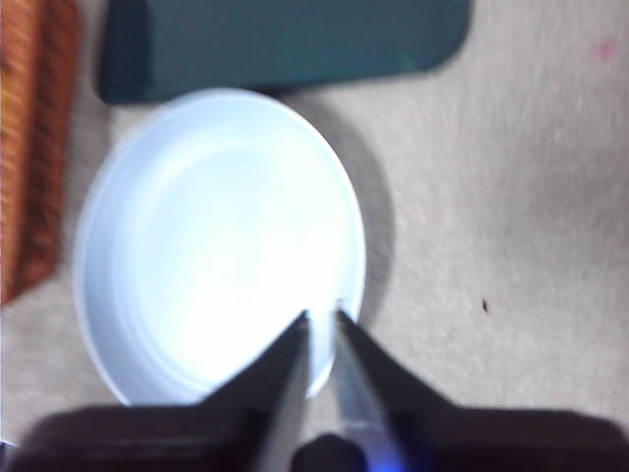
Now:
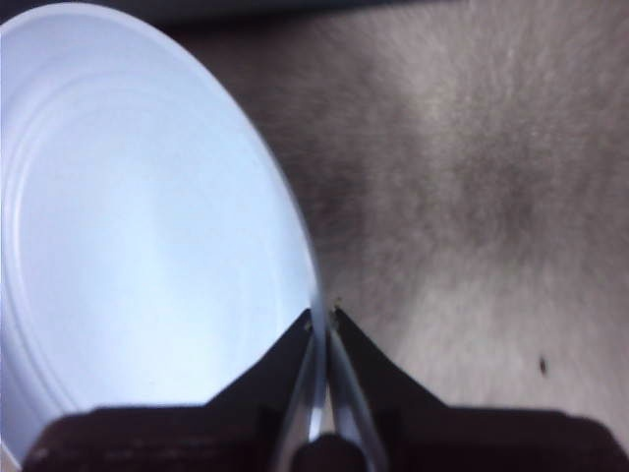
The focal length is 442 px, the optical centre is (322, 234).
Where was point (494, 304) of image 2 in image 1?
[450, 264]
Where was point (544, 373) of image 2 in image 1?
[486, 310]
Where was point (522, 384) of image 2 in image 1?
[471, 321]
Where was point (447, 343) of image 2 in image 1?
[419, 295]
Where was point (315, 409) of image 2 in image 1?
moved
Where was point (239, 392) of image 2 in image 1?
on the gripper
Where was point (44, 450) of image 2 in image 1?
on the gripper
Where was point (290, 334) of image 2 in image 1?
on the gripper
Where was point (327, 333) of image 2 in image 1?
on the gripper
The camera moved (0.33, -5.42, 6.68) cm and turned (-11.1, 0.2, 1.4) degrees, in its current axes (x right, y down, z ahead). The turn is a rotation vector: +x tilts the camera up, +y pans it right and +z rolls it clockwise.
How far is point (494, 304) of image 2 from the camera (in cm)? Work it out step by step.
Same point in image 1: (450, 264)
Lens distortion: small
Corrected for the turn = (450, 264) rotated by (11.1, -0.2, -1.4) degrees = (449, 175)
Shift in y = 175 - 304 = -129 px
Pixels from centre = 175 - 234 = -59 px
Depth = (focal length × move down - pixels from centre × move ahead) / shift = (442 × (-5.42) - (-59) × 6.68) / (-129) = (-2395.64 - (-394.12)) / (-129) = -2001.52 / (-129) = 15.5 cm
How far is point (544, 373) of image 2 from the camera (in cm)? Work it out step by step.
Same point in image 1: (486, 310)
Lens distortion: small
Corrected for the turn = (486, 310) rotated by (11.1, -0.2, -1.4) degrees = (483, 220)
Shift in y = 220 - 373 = -153 px
Pixels from centre = 220 - 234 = -14 px
Depth = (focal length × move down - pixels from centre × move ahead) / shift = (442 × (-5.42) - (-14) × 6.68) / (-153) = (-2395.64 - (-93.52)) / (-153) = -2302.12 / (-153) = 15.0 cm
